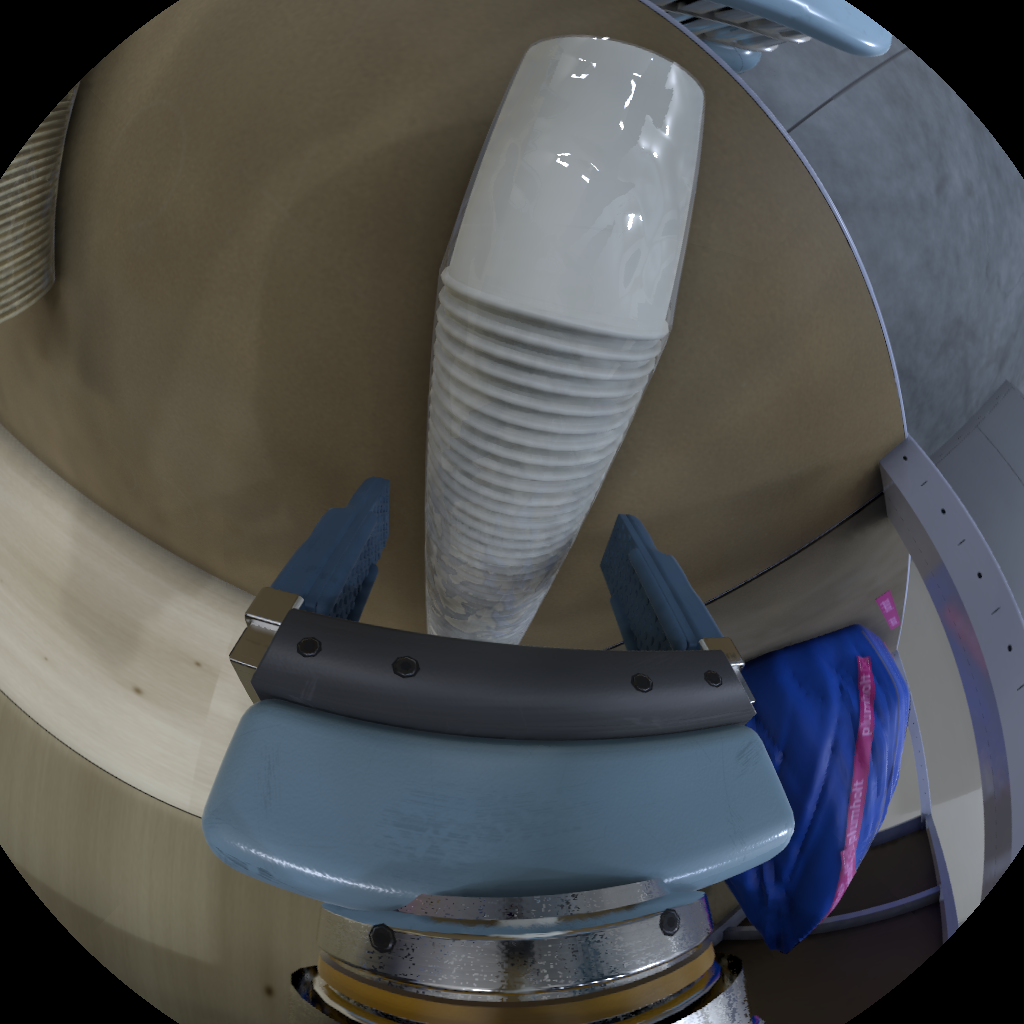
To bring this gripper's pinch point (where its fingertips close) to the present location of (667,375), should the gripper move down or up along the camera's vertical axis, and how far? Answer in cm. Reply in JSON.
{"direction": "up", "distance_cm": 6.7}

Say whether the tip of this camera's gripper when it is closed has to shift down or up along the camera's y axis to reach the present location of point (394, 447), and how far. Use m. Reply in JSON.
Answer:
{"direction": "up", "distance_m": 0.040}

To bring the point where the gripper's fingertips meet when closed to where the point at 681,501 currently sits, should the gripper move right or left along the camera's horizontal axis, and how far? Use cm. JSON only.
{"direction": "right", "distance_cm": 10.8}

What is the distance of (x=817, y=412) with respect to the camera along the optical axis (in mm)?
151

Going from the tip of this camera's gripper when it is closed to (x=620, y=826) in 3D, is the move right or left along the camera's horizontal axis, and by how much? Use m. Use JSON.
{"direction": "right", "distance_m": 0.019}

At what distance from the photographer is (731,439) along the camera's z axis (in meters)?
0.172

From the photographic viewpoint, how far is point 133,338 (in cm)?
11.6

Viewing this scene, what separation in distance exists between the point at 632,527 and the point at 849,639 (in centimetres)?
56.7

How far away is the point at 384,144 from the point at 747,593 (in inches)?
15.92

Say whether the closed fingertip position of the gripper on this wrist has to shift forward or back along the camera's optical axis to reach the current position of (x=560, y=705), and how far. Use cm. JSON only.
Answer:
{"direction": "back", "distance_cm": 9.8}

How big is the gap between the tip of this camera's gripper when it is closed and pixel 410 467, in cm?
7.3

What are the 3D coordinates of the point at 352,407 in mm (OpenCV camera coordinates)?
(-79, -52, 166)

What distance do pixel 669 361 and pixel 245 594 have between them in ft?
1.474

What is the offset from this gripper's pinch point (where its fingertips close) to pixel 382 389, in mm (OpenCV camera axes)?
(-57, -63, 6)

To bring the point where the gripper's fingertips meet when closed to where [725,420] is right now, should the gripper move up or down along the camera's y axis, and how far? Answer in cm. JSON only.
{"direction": "up", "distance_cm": 5.3}

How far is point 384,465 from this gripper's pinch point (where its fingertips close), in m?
0.084

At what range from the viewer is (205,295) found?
0.366ft

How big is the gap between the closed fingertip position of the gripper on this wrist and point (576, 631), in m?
0.234

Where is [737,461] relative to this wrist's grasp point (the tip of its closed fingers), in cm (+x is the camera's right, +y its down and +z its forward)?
(13.3, -3.4, 2.9)

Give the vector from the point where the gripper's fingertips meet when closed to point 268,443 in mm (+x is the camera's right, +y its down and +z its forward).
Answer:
(-139, -46, 29)
